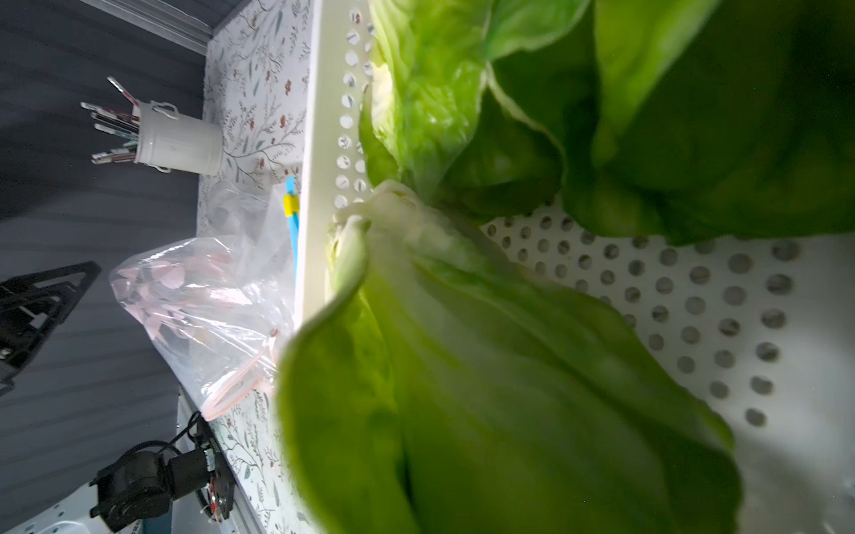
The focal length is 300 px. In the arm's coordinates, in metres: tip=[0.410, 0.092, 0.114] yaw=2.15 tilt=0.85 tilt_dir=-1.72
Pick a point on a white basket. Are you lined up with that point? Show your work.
White basket: pixel (767, 397)
Going straight down, the gripper lands at: (529, 368)
Offset right in the picture ≈ 0.088 m
Offset up in the picture ≈ 0.007 m (measured parallel to the ground, though from here the point appears below the landing spot)
Picture right, in the arm's axes = (cos(yaw), sin(yaw)) = (cos(2.15), sin(2.15)) = (-0.547, 0.837)
Picture up, in the arm's axes = (-sin(yaw), cos(yaw)) = (-0.837, -0.547)
Move = offset right * picture right + offset up * picture up = 0.088 * (-0.547, 0.837) + 0.007 * (-0.837, -0.547) = (-0.054, 0.070) m
Target = tip + move = (0.410, 0.092) + (-0.054, 0.070) = (0.356, 0.162) m
Length of the move = sqrt((-0.054)^2 + 0.070^2) = 0.088 m
Lined up (within 0.02 m)? 0.088 >= 0.02, so no
